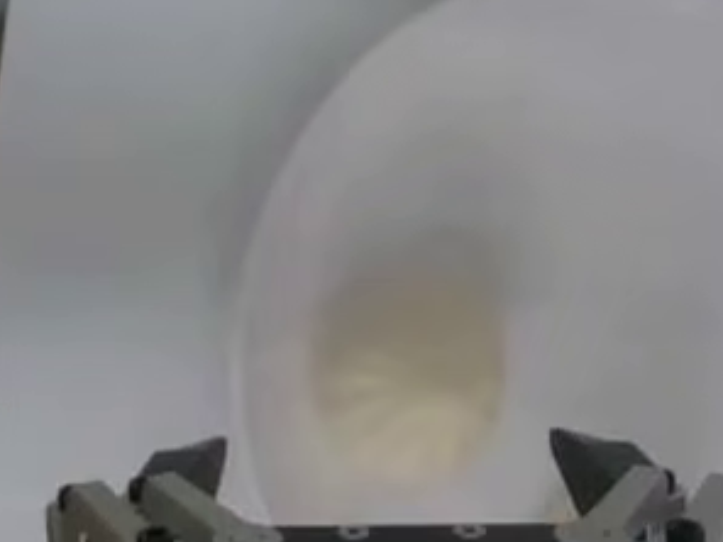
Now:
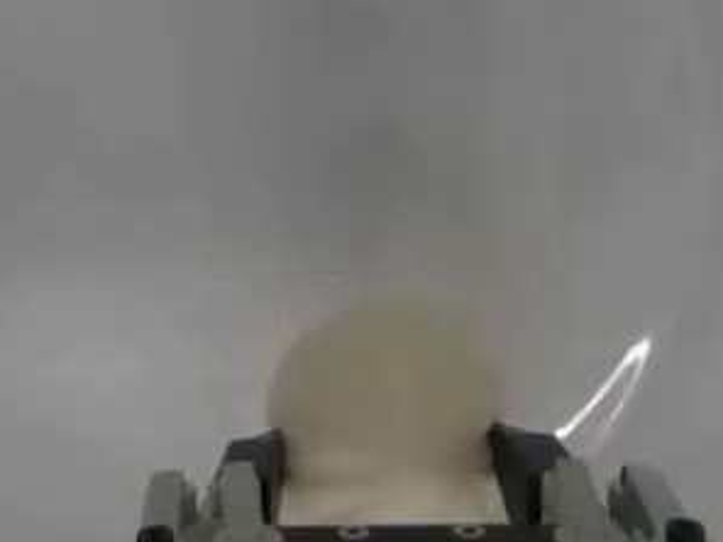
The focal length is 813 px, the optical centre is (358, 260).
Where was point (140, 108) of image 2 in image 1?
[506, 317]
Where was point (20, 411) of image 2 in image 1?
[369, 514]
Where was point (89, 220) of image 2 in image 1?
[452, 388]
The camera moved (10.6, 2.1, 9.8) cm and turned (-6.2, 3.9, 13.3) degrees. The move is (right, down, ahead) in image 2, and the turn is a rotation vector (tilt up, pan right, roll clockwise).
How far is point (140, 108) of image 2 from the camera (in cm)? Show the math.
Same point in image 1: (506, 317)
Lens distortion: small
Corrected for the turn = (506, 317) rotated by (6.2, -3.9, -13.3) degrees = (449, 201)
Parallax in x = 449 − 140 = 309 px
Pixels from centre = 449 − 358 = 91 px
Depth = (focal length × move right − pixels from centre × move ahead) ÷ parallax = (813 × 10.6 − 91 × 9.8) ÷ 309 = (8617.8 − 891.8) ÷ 309 = 7726 ÷ 309 = 25.0 cm
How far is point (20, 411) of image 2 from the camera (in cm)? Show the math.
Same point in image 1: (369, 514)
Lens distortion: small
Corrected for the turn = (369, 514) rotated by (6.2, -3.9, -13.3) degrees = (361, 418)
Parallax in x = 361 − 20 = 341 px
Pixels from centre = 361 − 358 = 3 px
Depth = (focal length × move right − pixels from centre × move ahead) ÷ parallax = (813 × 10.6 − 3 × 9.8) ÷ 341 = (8617.8 − 29.4) ÷ 341 = 8588.4 ÷ 341 = 25.2 cm
